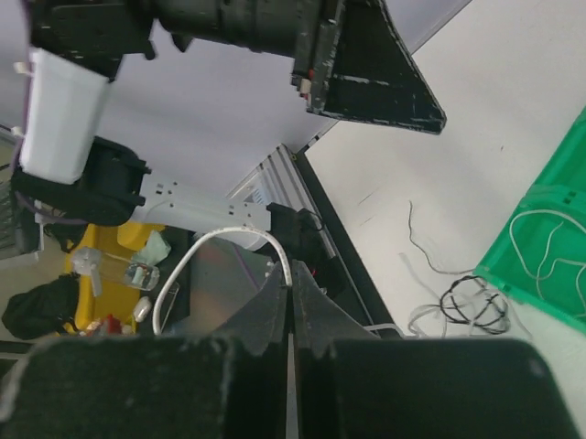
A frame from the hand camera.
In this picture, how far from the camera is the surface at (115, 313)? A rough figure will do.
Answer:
~90 cm
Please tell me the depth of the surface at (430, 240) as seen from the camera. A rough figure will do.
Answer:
~54 cm
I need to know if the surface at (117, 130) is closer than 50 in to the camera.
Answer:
Yes
